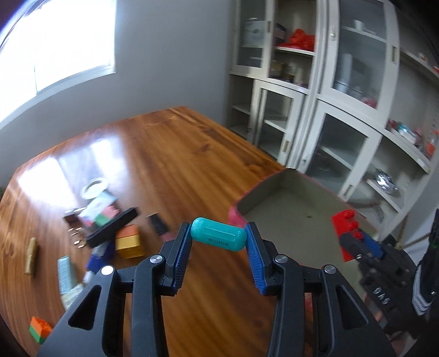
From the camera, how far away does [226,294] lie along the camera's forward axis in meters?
0.19

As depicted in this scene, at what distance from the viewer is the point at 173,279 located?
0.224 ft

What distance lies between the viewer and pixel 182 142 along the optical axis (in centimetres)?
48.6

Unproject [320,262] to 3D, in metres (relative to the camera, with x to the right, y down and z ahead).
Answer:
(0.173, 0.132, 0.221)

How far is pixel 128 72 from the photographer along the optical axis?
35.18 inches

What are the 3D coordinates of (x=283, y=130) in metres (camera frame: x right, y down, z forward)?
(0.496, -0.402, 1.147)

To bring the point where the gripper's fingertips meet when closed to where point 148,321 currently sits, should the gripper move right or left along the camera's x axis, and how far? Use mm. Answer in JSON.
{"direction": "left", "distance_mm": 23}

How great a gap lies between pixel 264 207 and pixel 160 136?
1.296 ft

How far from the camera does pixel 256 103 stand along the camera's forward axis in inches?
47.57

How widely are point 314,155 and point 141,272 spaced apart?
116.8 cm

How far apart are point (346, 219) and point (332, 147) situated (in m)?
1.00

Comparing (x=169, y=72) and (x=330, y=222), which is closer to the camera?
(x=330, y=222)

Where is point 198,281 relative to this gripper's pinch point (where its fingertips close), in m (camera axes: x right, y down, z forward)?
(-0.025, 0.100, 0.074)

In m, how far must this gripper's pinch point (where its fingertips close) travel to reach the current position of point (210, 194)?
0.20

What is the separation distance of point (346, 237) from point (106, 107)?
139.9cm

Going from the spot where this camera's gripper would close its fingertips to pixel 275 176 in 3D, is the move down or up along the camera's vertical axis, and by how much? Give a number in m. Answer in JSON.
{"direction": "up", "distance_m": 0.048}

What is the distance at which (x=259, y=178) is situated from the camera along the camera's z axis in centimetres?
38.0

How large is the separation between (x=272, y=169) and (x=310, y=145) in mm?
741

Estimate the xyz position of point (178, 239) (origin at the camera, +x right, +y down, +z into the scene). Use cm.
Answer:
(-2.3, 3.4, 9.7)

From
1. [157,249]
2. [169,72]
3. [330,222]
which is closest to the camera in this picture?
[157,249]

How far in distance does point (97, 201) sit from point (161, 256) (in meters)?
0.27

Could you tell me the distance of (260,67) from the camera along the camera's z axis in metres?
1.07

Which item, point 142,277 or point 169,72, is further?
point 169,72

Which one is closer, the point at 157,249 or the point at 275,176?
the point at 157,249

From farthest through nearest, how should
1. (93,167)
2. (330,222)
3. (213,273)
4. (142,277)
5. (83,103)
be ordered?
1. (83,103)
2. (93,167)
3. (330,222)
4. (213,273)
5. (142,277)

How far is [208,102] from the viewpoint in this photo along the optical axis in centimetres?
141.8

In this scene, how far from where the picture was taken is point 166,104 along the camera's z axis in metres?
1.23
